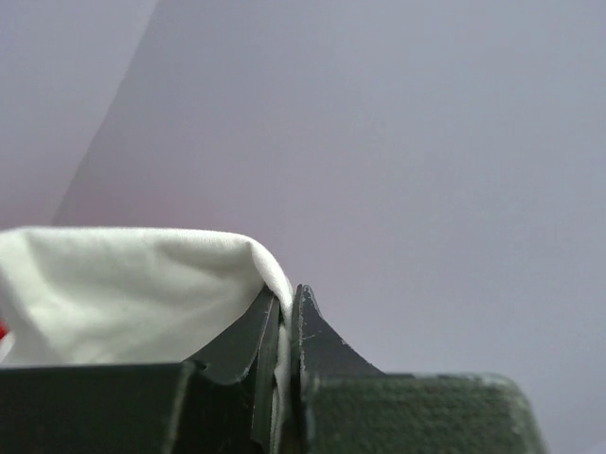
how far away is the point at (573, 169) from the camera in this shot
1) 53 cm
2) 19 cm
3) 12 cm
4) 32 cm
1
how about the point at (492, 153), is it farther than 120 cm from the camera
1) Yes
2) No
2
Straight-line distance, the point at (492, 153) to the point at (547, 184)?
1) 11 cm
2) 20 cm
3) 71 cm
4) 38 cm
1
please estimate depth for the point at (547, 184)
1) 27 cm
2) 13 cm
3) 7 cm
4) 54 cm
4
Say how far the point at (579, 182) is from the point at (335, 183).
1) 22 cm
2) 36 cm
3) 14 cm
2
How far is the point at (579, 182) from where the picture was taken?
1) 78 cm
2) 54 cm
2
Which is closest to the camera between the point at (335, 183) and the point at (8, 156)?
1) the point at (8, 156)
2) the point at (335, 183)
1
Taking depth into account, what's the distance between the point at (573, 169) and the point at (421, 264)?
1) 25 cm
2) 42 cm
1
